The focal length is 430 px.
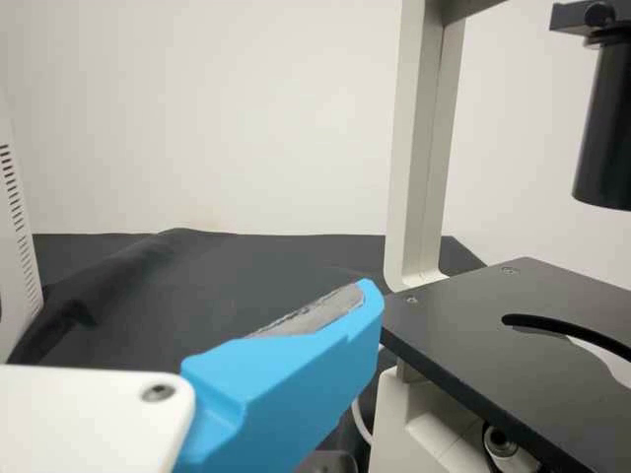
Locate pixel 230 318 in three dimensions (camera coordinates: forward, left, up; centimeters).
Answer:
(63.6, 12.7, -12.4)

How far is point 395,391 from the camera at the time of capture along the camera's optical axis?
0.996 ft

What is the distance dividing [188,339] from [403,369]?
1.216 feet

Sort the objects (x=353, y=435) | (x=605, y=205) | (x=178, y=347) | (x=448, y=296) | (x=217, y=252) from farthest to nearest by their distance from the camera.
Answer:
(x=217, y=252) > (x=178, y=347) > (x=353, y=435) > (x=448, y=296) > (x=605, y=205)

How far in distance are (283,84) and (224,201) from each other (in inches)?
12.05

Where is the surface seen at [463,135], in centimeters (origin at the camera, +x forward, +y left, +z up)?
(94.5, -32.3, 21.9)

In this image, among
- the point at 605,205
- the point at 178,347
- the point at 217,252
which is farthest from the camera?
the point at 217,252

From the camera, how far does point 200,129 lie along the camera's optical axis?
0.982 meters

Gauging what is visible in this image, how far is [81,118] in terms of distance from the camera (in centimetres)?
99.3

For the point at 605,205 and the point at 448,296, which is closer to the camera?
the point at 605,205

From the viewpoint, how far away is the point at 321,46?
914 mm

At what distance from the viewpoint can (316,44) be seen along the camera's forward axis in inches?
35.93

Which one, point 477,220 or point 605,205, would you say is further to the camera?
point 477,220

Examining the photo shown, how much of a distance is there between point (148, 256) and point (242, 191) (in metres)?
0.292

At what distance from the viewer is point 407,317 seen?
261mm

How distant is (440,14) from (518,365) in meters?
0.220

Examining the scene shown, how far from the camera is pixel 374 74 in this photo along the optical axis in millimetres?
929

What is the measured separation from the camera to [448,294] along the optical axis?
292mm

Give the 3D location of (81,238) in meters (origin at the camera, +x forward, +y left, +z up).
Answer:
(1.040, 0.563, -0.008)

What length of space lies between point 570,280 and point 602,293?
0.079ft

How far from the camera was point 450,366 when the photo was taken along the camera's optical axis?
214 millimetres

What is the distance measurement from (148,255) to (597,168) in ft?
2.489

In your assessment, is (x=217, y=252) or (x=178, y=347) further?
(x=217, y=252)
